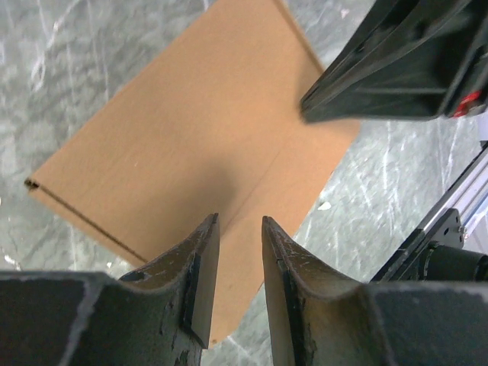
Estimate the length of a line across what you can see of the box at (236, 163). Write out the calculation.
Actual size: about 13.8 cm
Edges: (133, 79), (303, 218)
Size in pixels = sqrt((303 - 133)^2 + (218 - 79)^2) = 220 px
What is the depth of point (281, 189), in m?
0.20
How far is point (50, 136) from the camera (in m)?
0.17
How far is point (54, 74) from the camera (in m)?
0.17
